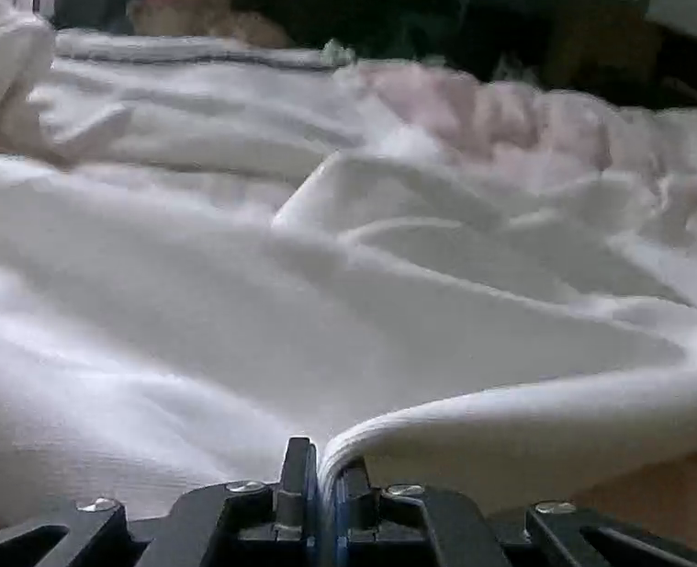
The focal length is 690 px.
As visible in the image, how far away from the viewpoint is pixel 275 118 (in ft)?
1.646

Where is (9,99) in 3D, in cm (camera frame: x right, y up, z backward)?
(-21.3, 11.7, -38.6)

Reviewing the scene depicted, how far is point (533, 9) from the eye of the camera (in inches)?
65.36

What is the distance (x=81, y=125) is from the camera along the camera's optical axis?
409mm

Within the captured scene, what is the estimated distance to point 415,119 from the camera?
0.585 meters

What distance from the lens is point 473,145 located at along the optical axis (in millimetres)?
582

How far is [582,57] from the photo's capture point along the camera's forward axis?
60.79 inches

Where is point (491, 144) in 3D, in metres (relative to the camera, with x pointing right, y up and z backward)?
(0.128, 0.123, -0.595)

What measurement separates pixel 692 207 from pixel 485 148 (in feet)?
0.704

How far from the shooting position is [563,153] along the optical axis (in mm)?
625

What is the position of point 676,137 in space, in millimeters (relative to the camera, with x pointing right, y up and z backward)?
(389, 172, -735)

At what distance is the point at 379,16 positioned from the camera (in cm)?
141.9

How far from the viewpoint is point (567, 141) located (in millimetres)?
644
